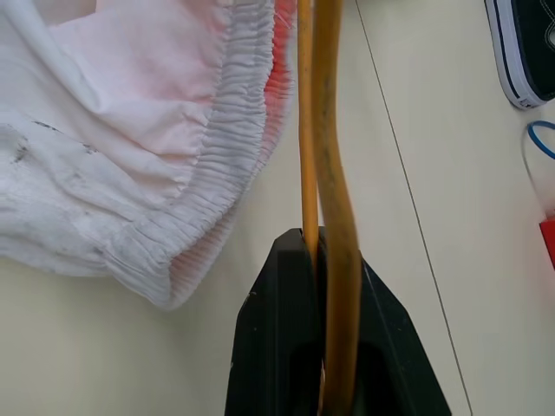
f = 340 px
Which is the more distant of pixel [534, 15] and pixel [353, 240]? pixel [534, 15]
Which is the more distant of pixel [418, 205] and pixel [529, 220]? pixel [529, 220]
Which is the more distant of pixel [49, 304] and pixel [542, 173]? pixel [542, 173]
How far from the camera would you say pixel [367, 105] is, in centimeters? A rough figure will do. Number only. 27
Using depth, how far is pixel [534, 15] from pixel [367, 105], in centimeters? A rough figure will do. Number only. 29
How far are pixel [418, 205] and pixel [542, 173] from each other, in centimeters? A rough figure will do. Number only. 25
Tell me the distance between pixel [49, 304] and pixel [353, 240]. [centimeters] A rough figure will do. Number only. 12
